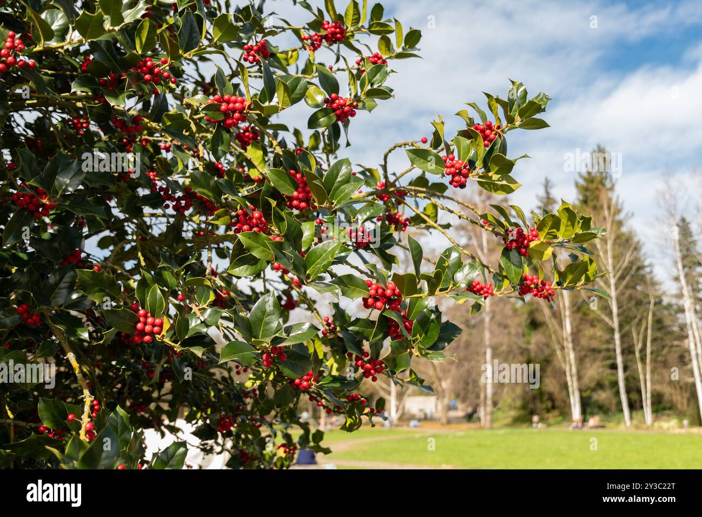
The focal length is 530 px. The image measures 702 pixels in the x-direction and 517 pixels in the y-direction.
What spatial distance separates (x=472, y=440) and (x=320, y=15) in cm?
2088

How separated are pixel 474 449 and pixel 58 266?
18.0 metres

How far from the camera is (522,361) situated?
31730 mm

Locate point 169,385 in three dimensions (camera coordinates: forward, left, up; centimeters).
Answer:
(333, 114, -80)

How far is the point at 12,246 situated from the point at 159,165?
658 millimetres

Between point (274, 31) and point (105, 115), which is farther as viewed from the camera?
point (274, 31)

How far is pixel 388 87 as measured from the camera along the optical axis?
2102 millimetres

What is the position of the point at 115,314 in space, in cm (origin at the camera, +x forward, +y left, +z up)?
(160, 71, -17)

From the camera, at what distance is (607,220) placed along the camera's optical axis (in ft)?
94.0

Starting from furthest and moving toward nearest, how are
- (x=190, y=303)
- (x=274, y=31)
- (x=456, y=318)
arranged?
1. (x=456, y=318)
2. (x=274, y=31)
3. (x=190, y=303)

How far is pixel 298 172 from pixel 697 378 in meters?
28.5

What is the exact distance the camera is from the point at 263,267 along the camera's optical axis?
1720 mm

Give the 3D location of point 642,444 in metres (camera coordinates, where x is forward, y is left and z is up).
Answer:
(17.32, -9.49, -6.05)

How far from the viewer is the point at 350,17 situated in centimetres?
275

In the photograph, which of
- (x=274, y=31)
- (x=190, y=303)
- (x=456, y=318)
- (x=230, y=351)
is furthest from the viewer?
(x=456, y=318)

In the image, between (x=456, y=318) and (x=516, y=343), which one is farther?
(x=516, y=343)

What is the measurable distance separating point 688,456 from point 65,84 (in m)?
16.5

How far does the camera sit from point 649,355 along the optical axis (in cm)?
2809

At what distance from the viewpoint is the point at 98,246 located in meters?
2.91

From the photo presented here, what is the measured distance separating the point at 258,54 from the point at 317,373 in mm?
1486

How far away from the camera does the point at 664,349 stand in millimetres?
28871

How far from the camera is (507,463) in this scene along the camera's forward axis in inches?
565

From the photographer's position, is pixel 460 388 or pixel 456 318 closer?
pixel 456 318
